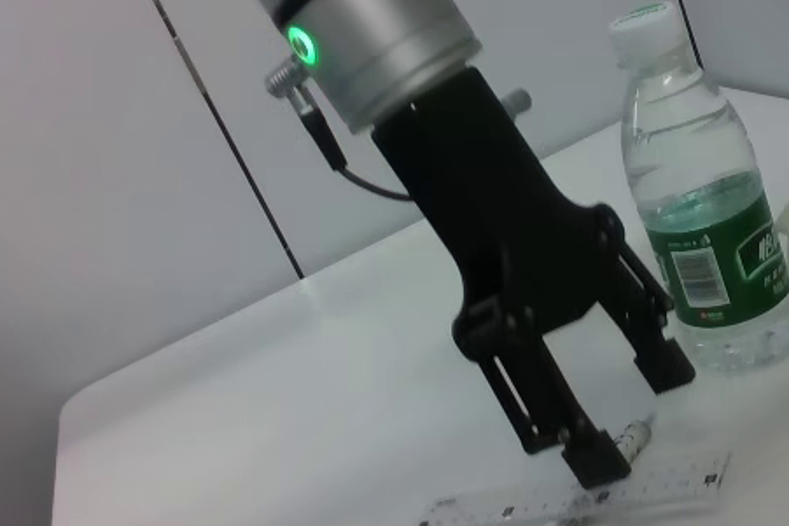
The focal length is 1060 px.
Compute the depth of the bottle at pixel x=702, y=219 in camera coordinates. Use centimeters.
48.3 cm

Please work out how wide the bottle at pixel x=702, y=219 is. Use centimeters.
5.8 cm

I'm curious how long the bottle at pixel x=702, y=219 is. Use centimeters.
17.7 cm

